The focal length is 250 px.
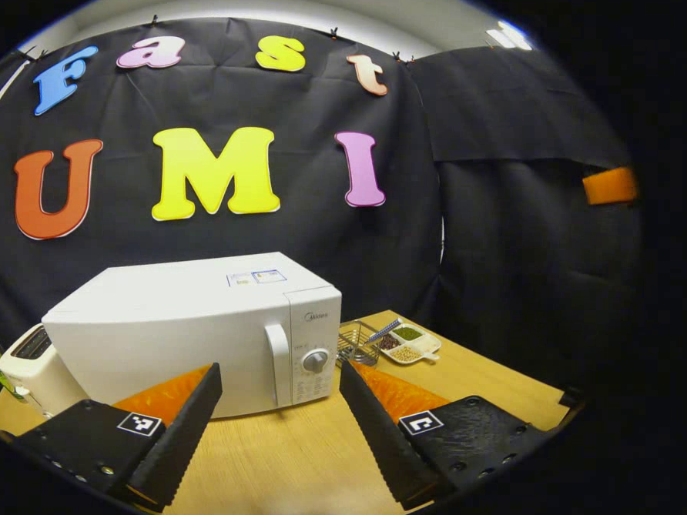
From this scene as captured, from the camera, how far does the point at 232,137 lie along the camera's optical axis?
1.791 feet

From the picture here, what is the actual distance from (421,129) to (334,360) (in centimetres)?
100.7

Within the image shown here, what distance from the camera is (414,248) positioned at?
92.3cm

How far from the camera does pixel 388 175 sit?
83.9cm

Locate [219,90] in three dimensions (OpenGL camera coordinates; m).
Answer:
(-0.319, 0.565, -0.493)

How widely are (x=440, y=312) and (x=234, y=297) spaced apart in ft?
3.169

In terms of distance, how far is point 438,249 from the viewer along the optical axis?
98.3cm

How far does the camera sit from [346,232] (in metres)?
0.771

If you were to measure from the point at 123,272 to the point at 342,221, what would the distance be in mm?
611

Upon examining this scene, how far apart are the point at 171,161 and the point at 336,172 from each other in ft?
1.582

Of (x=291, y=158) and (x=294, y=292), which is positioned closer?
(x=294, y=292)

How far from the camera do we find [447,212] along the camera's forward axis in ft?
3.029

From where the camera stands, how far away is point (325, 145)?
0.704 m

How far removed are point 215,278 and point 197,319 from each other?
0.416ft

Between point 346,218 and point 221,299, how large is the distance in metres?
0.565

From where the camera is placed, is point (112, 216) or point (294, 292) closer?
point (294, 292)

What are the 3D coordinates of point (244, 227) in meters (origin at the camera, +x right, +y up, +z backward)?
(-0.258, 0.091, -0.605)

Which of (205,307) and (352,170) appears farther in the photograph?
(352,170)

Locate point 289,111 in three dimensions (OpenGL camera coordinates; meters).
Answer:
(-0.136, 0.519, -0.630)

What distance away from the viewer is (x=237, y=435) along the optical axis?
0.810 feet

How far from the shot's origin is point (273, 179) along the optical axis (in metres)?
0.631

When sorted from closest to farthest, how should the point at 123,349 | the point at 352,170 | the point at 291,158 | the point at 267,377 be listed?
the point at 123,349, the point at 267,377, the point at 291,158, the point at 352,170

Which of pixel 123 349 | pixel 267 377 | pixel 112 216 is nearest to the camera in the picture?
pixel 123 349
